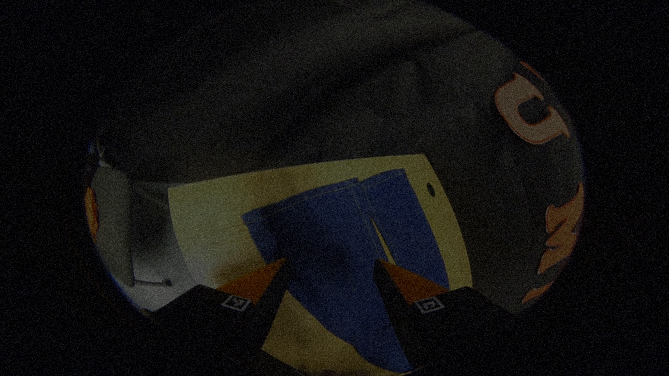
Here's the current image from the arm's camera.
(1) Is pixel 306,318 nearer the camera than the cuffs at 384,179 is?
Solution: yes
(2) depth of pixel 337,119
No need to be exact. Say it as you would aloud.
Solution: six hundred ninety-two millimetres
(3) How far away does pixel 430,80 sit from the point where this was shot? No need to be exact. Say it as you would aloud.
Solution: four hundred twenty-two millimetres
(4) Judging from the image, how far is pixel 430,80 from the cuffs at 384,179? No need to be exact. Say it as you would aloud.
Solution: five hundred thirty-two millimetres
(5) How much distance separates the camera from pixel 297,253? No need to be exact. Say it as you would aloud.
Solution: one hundred eighty-three millimetres
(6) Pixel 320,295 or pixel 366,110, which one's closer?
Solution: pixel 320,295
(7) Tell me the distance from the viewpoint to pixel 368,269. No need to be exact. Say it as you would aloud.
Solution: two hundred twenty-three millimetres
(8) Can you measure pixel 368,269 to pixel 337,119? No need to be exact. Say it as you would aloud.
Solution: six hundred ninety millimetres
